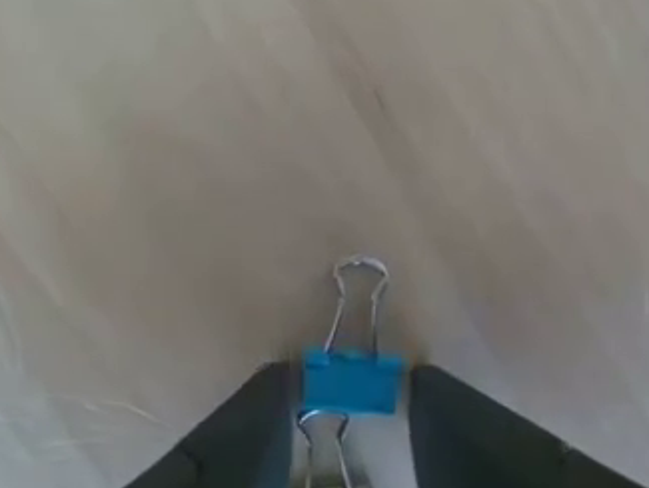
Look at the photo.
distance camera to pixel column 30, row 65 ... 91 mm
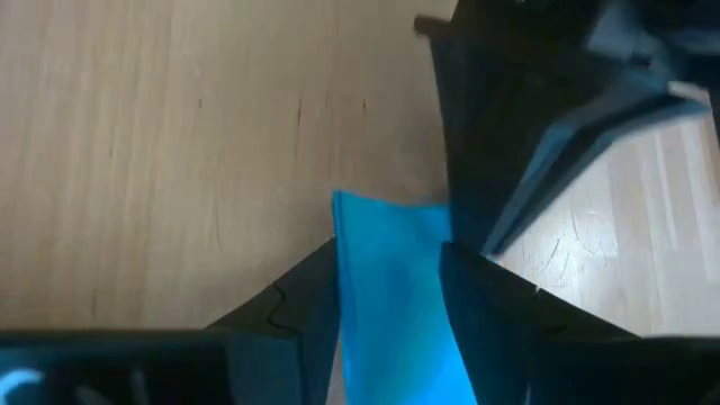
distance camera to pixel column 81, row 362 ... 34 mm
